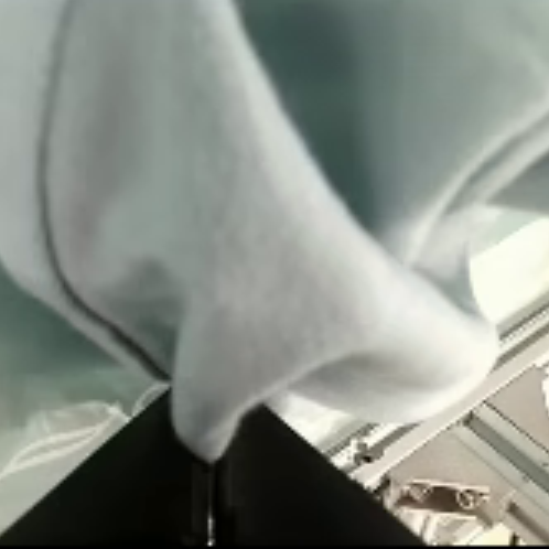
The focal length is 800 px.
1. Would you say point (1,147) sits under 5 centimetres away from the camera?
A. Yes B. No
B. No
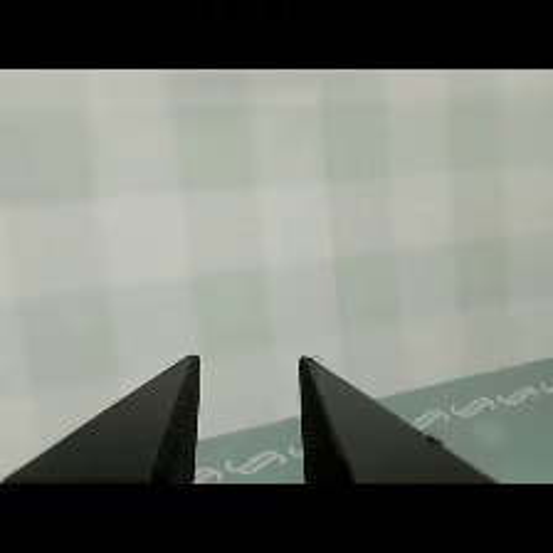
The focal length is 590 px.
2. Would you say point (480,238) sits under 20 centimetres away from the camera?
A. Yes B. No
B. No
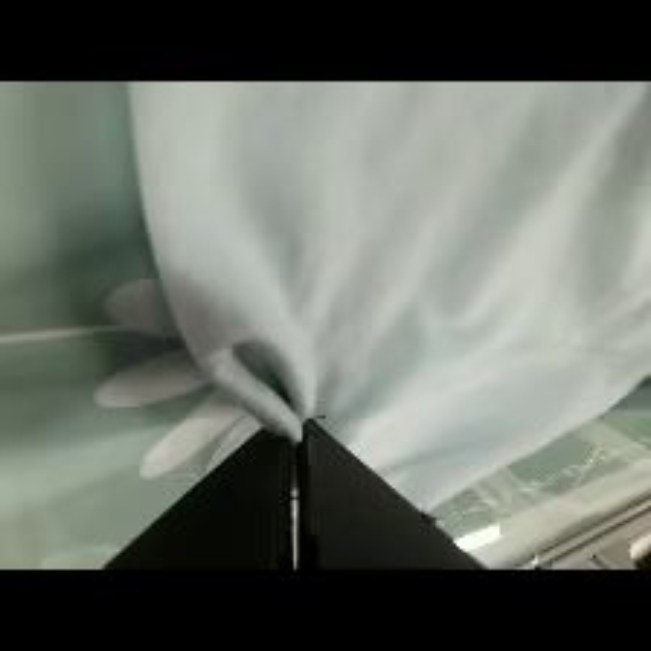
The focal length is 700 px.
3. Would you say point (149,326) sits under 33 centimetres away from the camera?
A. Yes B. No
A. Yes
